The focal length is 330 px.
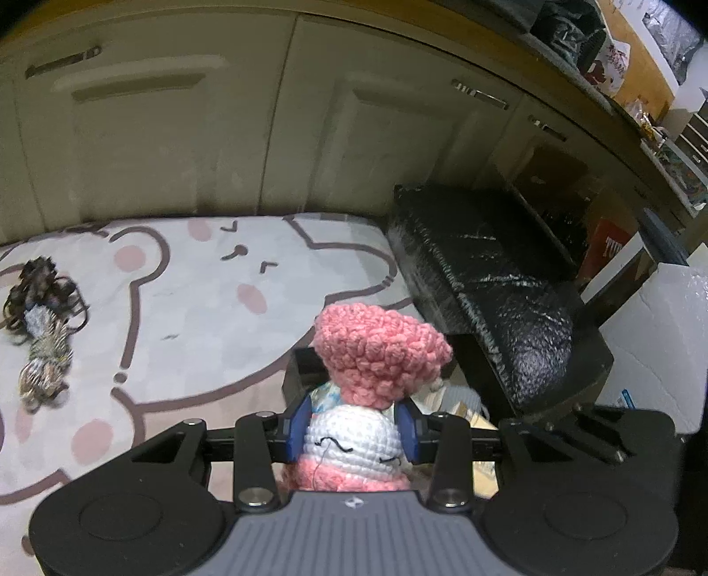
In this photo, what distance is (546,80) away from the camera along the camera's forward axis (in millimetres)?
301

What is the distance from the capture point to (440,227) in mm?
405

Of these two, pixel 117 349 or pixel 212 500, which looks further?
pixel 117 349

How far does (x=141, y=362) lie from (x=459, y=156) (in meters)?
0.471

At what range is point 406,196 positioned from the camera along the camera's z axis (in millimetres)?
432

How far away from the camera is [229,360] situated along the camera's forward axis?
11.65 inches

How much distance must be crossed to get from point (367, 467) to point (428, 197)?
41.1cm

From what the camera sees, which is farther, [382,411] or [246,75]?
[246,75]

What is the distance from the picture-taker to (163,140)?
1.034 ft

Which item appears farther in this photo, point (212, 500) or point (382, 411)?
point (382, 411)

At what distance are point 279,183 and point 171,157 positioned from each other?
156 mm

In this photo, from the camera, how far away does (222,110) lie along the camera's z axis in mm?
310

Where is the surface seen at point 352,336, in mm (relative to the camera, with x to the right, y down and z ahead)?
(-2, 11, 119)

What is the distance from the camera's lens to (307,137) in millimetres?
382

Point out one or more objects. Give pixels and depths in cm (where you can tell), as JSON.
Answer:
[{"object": "black open-topped rectangular box", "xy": [300, 358]}, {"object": "pink-and-white crocheted doll", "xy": [375, 354], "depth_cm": 11.6}, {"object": "black plastic-wrapped block", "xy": [486, 283], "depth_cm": 36.0}]

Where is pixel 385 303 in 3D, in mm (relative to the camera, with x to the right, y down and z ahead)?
(33, -2, 386)

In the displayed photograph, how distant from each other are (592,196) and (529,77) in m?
0.295

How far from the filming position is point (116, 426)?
0.719 ft
